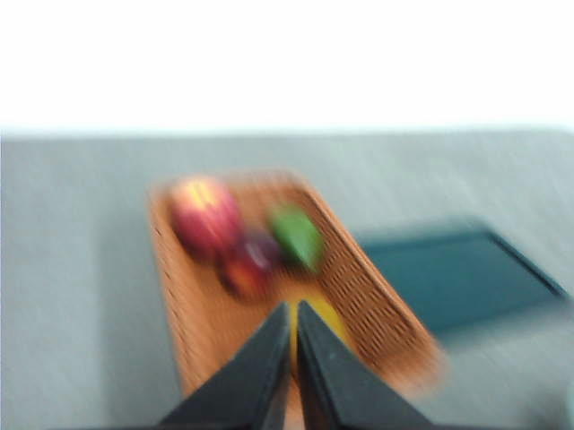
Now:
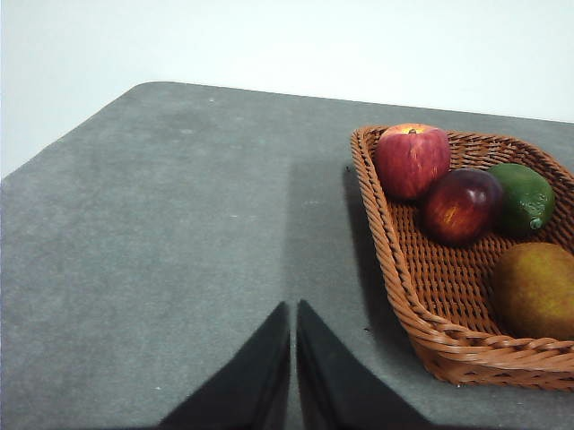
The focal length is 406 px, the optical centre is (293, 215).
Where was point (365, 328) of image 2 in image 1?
hidden
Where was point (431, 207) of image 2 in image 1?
[232, 273]
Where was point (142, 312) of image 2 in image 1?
out of view
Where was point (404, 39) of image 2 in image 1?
[199, 79]
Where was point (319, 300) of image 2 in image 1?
[138, 393]
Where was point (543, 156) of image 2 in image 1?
[316, 201]
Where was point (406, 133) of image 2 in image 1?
[200, 206]
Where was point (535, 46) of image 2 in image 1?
[313, 76]
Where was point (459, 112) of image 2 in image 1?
[263, 137]
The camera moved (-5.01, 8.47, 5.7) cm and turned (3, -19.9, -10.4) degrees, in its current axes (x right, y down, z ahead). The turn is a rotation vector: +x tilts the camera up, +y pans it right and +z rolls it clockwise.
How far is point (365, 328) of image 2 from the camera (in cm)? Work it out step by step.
Match in image 1: hidden, so can't triangulate
Depth by eye: about 27.0 cm
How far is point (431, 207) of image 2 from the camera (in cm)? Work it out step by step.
Match in image 1: (232, 273)
Lens distortion: small
With the camera's turn undone = (232, 273) rotated by (-3, 19.9, 10.4) degrees = (362, 296)
Shift in y = 296 - 207 = 89 px
Pixels from centre = 296 - 215 = 81 px
Depth = (focal length * move down - pixels from centre * move ahead) / shift = (406 * 8.47 - 81 * 5.7) / 89 = (3438.82 - 461.7) / 89 = 2977.12 / 89 = 33.5 cm
